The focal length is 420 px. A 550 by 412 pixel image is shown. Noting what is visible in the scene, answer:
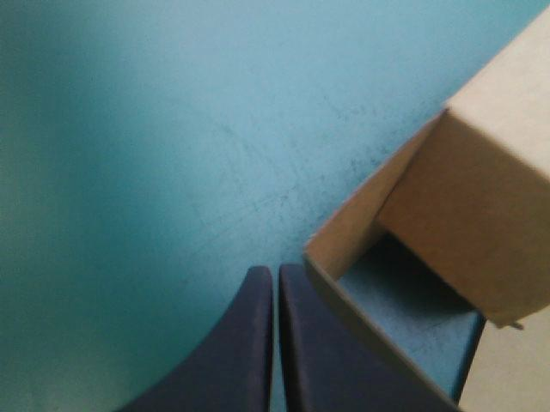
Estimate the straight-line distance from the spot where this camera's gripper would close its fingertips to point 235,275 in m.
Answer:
0.241

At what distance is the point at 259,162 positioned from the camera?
0.389m

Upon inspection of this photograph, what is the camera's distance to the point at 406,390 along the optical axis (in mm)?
63

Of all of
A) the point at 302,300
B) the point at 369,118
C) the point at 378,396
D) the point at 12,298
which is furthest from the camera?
the point at 369,118

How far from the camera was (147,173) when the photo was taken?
0.377 meters

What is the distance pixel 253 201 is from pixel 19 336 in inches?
8.20

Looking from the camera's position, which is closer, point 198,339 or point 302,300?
point 302,300

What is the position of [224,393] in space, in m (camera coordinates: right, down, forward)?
(-0.007, 0.030, 0.062)

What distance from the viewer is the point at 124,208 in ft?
1.198

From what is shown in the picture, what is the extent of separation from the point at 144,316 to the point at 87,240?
79 mm

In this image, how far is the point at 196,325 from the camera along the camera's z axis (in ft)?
1.115

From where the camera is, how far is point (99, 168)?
14.75 inches

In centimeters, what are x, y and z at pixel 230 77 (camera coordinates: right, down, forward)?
(-4.0, -10.5, 41.4)

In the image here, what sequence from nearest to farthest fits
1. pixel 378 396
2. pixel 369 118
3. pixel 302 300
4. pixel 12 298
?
pixel 378 396, pixel 302 300, pixel 12 298, pixel 369 118

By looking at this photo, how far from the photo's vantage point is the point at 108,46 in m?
0.414

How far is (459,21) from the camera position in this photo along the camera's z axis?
0.454 metres

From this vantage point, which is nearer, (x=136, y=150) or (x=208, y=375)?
(x=208, y=375)

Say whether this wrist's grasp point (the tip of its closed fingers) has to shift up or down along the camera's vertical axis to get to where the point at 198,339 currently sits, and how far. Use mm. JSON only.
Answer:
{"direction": "down", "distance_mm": 91}

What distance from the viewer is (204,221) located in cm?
36.8

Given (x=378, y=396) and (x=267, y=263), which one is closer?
(x=378, y=396)

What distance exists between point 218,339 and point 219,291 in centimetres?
27.8

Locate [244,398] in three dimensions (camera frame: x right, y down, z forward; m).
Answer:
(-0.004, 0.030, 0.060)

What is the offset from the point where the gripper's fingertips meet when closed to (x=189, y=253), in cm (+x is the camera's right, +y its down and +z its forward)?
(-7.0, 2.6, 23.7)

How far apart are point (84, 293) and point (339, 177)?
9.30 inches

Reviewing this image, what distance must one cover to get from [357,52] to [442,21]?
0.102 metres

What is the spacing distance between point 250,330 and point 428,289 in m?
0.319

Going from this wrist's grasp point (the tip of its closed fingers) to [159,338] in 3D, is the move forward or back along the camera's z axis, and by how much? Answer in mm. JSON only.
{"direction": "forward", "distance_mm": 214}
